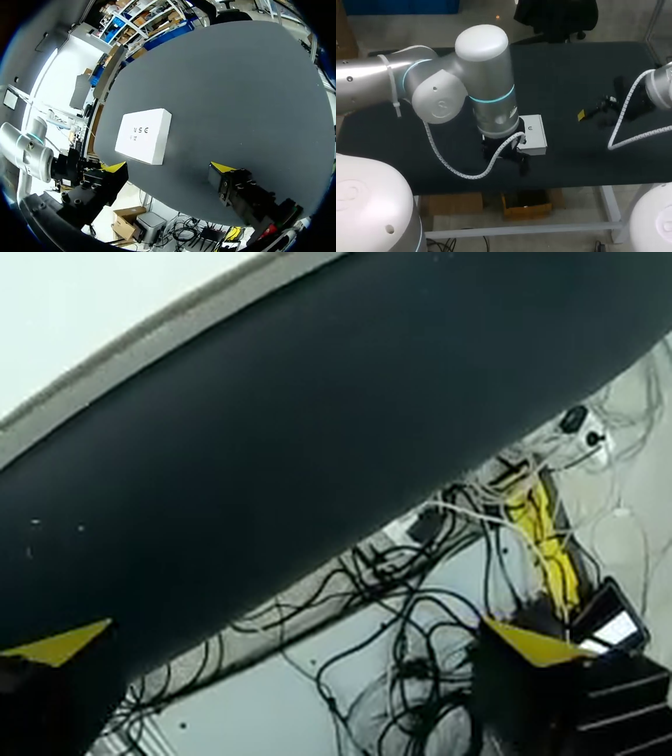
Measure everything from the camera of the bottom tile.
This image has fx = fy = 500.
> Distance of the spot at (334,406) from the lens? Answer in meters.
Maybe 0.178 m.
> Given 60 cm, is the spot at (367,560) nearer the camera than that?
no
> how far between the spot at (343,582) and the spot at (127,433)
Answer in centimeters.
Somewhere around 75.8 cm.
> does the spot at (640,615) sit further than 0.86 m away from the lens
yes
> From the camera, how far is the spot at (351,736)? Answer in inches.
The camera is 34.7 in from the spot at (351,736).
